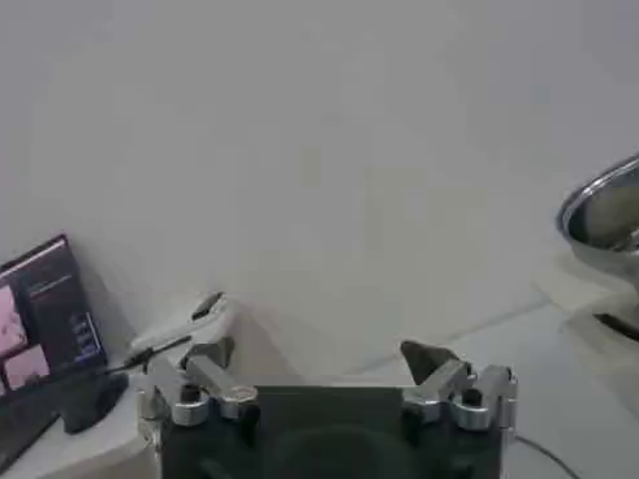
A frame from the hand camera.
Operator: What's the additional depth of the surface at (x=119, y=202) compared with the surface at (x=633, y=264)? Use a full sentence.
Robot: The range offset of the surface at (x=119, y=202) beyond the surface at (x=633, y=264) is 46.2 centimeters.
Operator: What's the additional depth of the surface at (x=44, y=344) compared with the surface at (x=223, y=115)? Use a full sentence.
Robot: The range offset of the surface at (x=44, y=344) beyond the surface at (x=223, y=115) is 10.6 centimeters.
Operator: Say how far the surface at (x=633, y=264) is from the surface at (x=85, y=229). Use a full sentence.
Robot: Taking depth into account, the surface at (x=633, y=264) and the surface at (x=85, y=229) are 80.8 centimeters apart.
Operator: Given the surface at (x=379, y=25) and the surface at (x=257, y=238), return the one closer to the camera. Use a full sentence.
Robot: Between the surface at (x=379, y=25) and the surface at (x=257, y=238), the one closer to the camera is the surface at (x=379, y=25).
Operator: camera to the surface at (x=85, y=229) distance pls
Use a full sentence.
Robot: Measured from the camera, the surface at (x=85, y=229) is 77.8 centimeters away.
